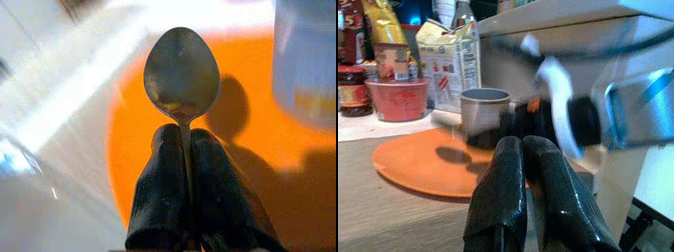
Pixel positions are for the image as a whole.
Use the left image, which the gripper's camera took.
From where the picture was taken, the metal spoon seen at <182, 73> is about 4.5 in away.
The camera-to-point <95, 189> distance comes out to 6.5 in.
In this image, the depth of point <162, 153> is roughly 2.9 in.
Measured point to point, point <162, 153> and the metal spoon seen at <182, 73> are 2.2 in apart.
